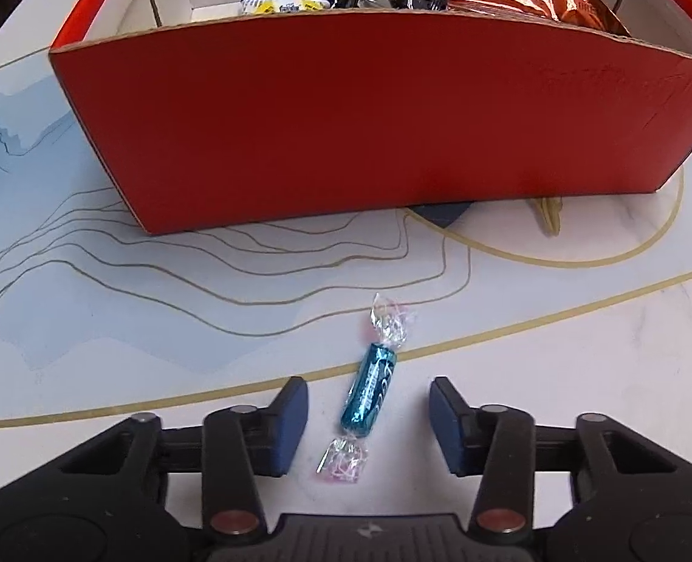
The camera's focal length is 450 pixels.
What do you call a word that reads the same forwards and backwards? It's called a palindrome.
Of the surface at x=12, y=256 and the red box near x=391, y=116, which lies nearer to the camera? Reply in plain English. I'd say the red box near x=391, y=116.
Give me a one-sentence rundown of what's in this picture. A two-fingered black gripper is over a shiny blue wrapped candy on a pale patterned surface, with an open red box of wrapped items behind it.
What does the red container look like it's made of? It looks like cardboard.
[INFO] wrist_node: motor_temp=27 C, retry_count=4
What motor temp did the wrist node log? 27 C
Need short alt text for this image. Gripper above a blue wrapped candy
